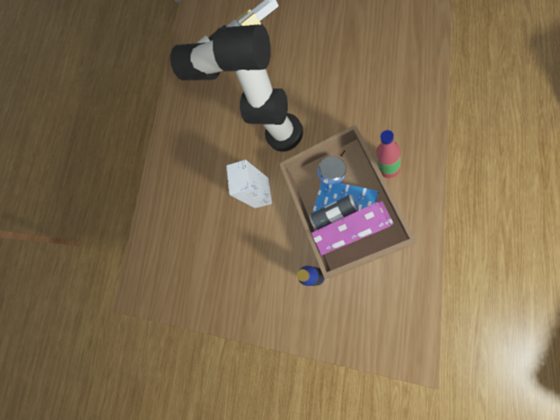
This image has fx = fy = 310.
Tell me the distance between the camera and the box at (353, 227).
(a) 839mm
(b) 1407mm
(c) 500mm
a
From the box at (353, 227), how far is the can at (332, 170)?
(a) 432mm
(b) 2033mm
(c) 937mm
(d) 199mm
d
Compared with the can at (332, 170), is the point at (449, 189) closer to the camera?
(a) No
(b) Yes
a
Depth reading at the point at (266, 21)?
(a) 720mm
(b) 1236mm
b
Can you tell how far the bottle at (388, 155) is from the camera?
(a) 791mm
(b) 557mm
a
Who's farther from the camera here, the point at (203, 16) or the point at (409, 195)?
(a) the point at (203, 16)
(b) the point at (409, 195)
a
What is the direct line distance between the point at (203, 16) and the bottle at (388, 155)?
(a) 2212mm
(b) 1099mm
b
What depth does the camera see the point at (327, 147) at?
(a) 2051mm
(b) 980mm
b
